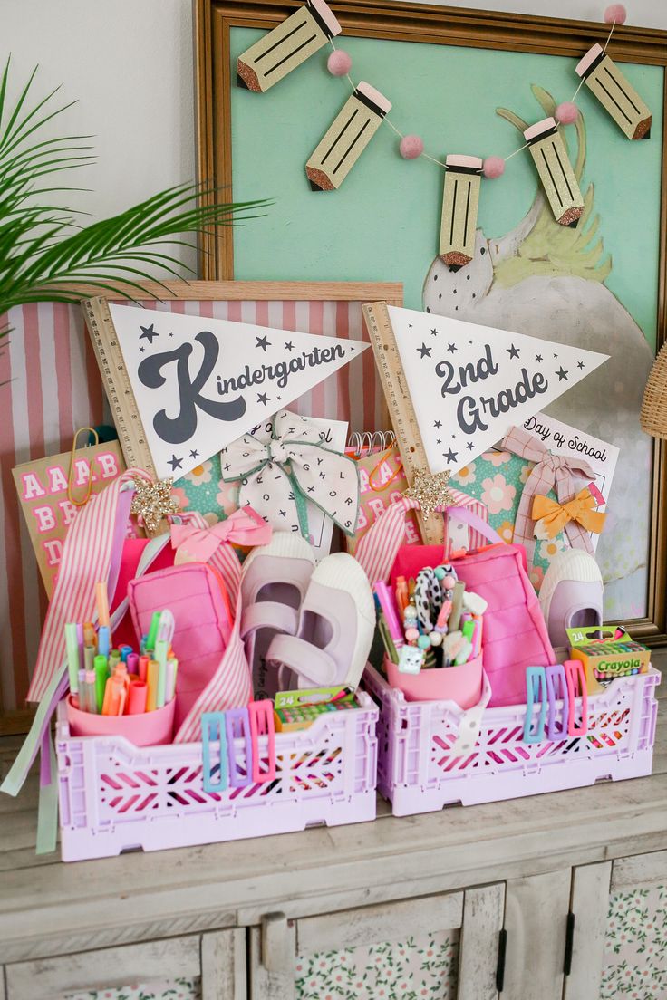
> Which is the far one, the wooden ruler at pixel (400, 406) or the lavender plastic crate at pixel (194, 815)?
The wooden ruler.
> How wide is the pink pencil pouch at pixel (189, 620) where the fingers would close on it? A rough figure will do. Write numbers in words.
Eight centimetres.
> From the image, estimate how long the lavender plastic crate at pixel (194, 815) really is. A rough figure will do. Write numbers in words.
Twenty-five centimetres.
